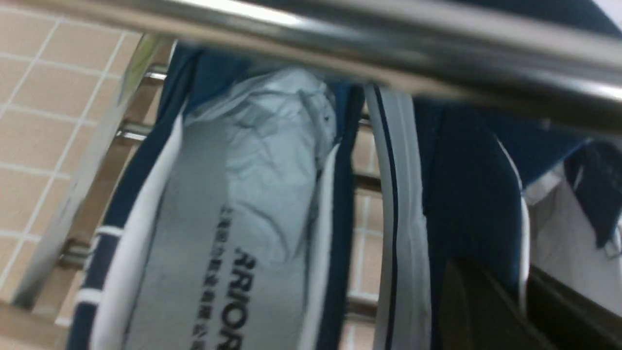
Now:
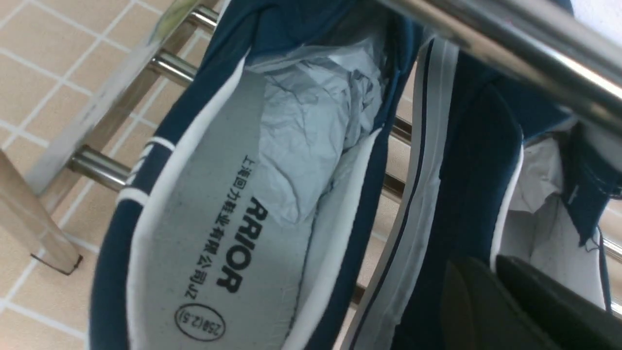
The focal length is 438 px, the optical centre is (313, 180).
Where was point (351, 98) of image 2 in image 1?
[311, 117]
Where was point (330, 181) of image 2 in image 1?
[313, 206]
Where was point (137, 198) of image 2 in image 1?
[91, 298]
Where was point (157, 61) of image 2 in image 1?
[124, 133]
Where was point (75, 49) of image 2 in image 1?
[59, 141]
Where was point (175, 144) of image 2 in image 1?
[122, 227]
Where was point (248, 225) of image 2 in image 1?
[238, 278]
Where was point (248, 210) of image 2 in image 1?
[235, 262]
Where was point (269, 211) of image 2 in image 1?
[257, 257]
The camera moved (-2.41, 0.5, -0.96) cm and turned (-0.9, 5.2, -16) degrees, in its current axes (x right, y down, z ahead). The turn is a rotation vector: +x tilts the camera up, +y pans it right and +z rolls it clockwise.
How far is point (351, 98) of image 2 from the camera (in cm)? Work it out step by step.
Match in image 1: (311, 117)
Lens distortion: small
Corrected for the turn = (311, 117) rotated by (0.9, -5.2, 16) degrees = (290, 106)
Parallax in x = 290 - 351 = -61 px
Pixels from centre = 290 - 313 = -23 px
Depth = (focal length × move right - pixels from centre × move ahead) / parallax = (438 × (-2.41) - (-23) × (-0.96)) / (-61) = (-1055.58 - 22.08) / (-61) = -1077.66 / (-61) = 17.7 cm
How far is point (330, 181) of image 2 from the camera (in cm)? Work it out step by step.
Match in image 1: (313, 206)
Lens distortion: small
Corrected for the turn = (313, 206) rotated by (0.9, -5.2, 16) degrees = (267, 193)
Parallax in x = 267 - 330 = -63 px
Pixels from centre = 267 - 313 = -46 px
Depth = (focal length × move right - pixels from centre × move ahead) / parallax = (438 × (-2.41) - (-46) × (-0.96)) / (-63) = (-1055.58 - 44.16) / (-63) = -1099.74 / (-63) = 17.5 cm
